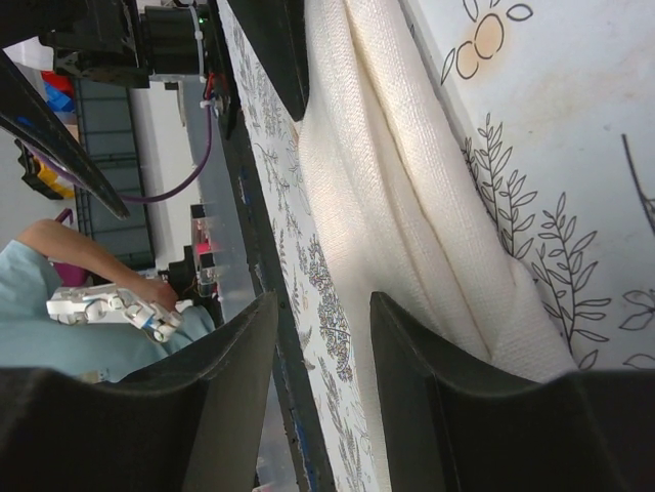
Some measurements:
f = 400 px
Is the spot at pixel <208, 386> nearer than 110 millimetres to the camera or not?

yes

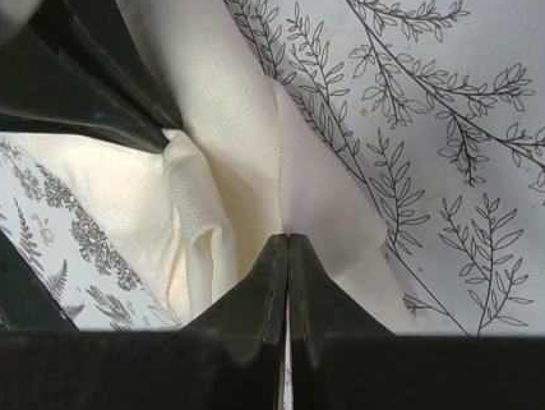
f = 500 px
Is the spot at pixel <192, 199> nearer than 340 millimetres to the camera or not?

yes

